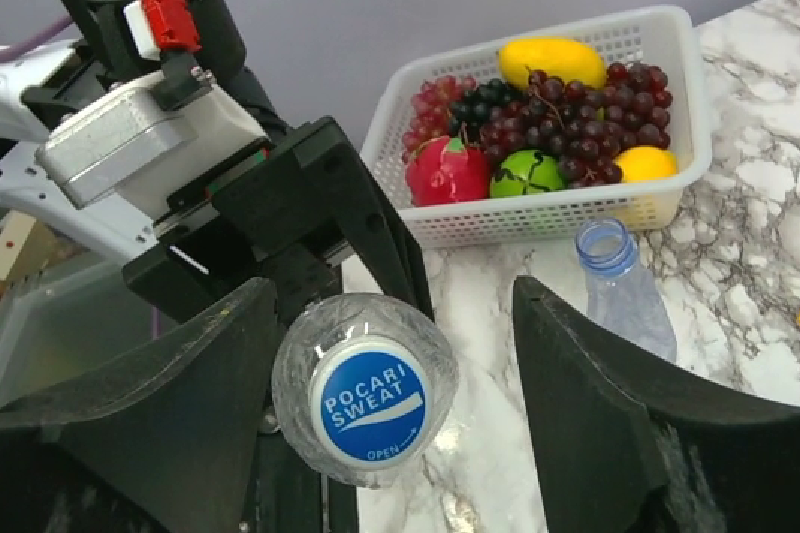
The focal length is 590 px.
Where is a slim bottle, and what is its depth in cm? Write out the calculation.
Pixel: (627, 306)
Endpoints: (587, 307), (653, 282)
Apparent size = sqrt((653 - 587)^2 + (307 - 282)^2) = 71 px
Real size: about 4.6 cm
Depth = focal length * real size / apparent size = 590 * 4.6 / 71 = 38.2 cm
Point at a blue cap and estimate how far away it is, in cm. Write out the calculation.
Pixel: (371, 412)
Endpoints: (310, 402), (429, 402)
Apparent size = 429 - 310 = 119 px
Real size: about 3.3 cm
Depth = focal length * real size / apparent size = 590 * 3.3 / 119 = 16.4 cm
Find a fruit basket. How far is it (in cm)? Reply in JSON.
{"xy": [657, 36], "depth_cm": 63.1}
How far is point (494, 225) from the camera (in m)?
0.594
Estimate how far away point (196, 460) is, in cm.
9.2
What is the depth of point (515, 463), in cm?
48.2
